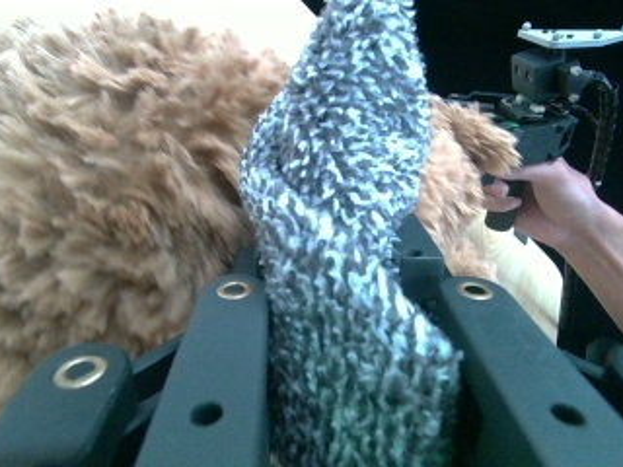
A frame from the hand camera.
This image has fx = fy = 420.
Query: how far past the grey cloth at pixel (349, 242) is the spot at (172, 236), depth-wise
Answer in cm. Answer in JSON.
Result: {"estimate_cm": 2.6}
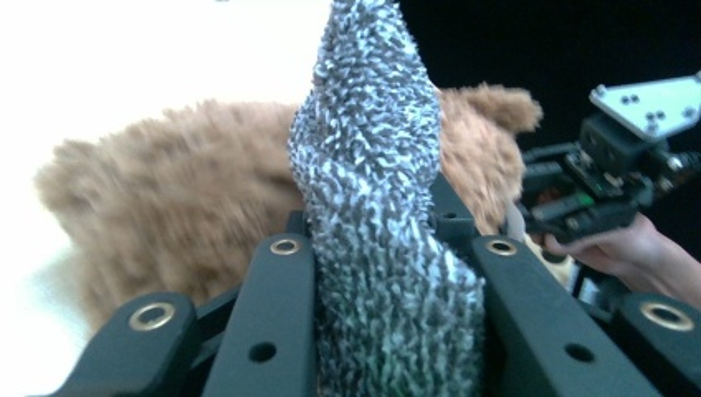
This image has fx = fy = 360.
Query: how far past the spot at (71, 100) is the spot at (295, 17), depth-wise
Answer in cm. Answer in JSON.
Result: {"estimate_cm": 22.9}
